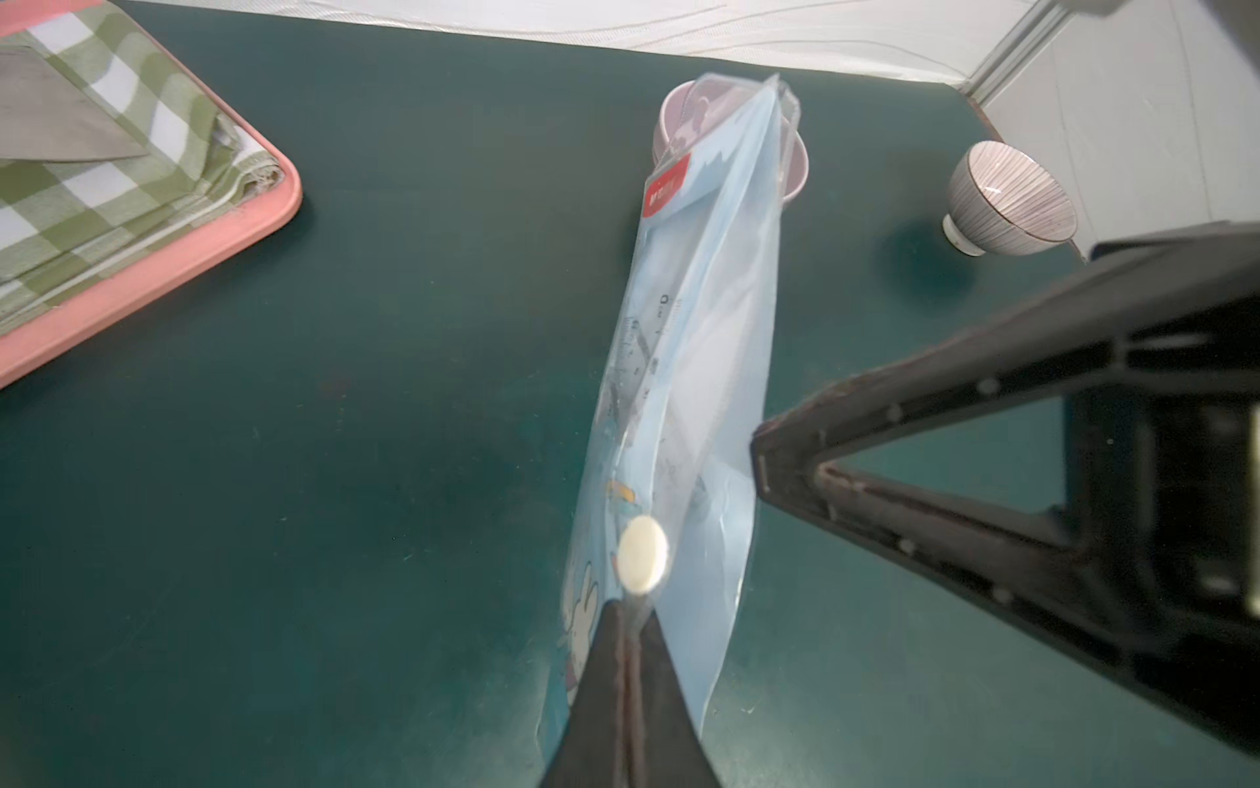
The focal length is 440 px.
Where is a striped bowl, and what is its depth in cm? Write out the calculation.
Pixel: (1012, 192)
Edges: (947, 198), (1067, 196)
Size in the image = sqrt((1067 - 947)^2 + (198 - 196)^2) = 120 px
Real size ≈ 11.4 cm
Depth = focal length * real size / size in the image = 440 * 11.4 / 120 = 41.8 cm
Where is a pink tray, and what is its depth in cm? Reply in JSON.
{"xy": [194, 253], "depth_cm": 24.0}
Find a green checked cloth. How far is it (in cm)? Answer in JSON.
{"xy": [138, 217], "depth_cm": 24.0}
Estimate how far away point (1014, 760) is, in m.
0.251
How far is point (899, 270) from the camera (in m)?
0.393
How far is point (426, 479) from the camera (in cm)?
23.2
